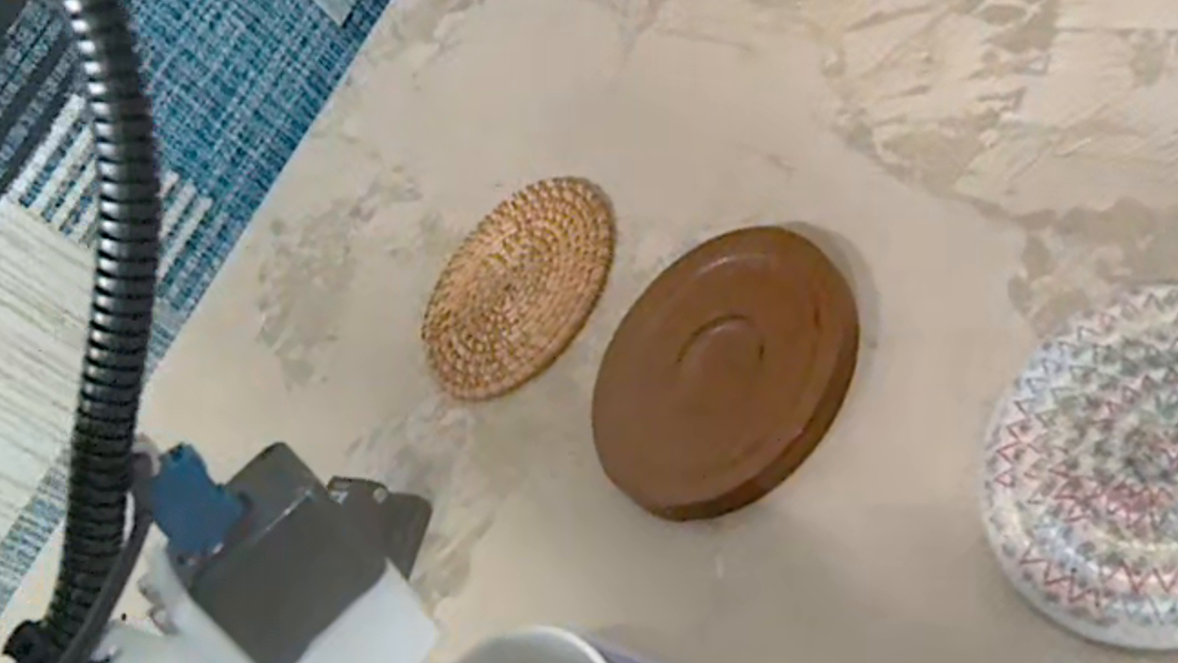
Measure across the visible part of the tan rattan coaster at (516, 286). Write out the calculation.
Physical size ~ 11.0 cm
Edges: (438, 387), (601, 189)
Size in pixels = sqrt((601 - 438)**2 + (387 - 189)**2) = 256 px
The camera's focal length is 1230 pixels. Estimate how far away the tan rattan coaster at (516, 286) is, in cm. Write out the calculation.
Distance from the camera = focal length * physical size / size in pixels = 1230 * 11.0 / 256 = 52.9 cm
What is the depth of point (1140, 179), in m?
0.392
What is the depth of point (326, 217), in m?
0.698
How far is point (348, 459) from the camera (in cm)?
57.5
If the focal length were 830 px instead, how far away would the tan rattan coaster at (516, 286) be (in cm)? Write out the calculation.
Distance from the camera = focal length * physical size / size in pixels = 830 * 11.0 / 256 = 35.7 cm
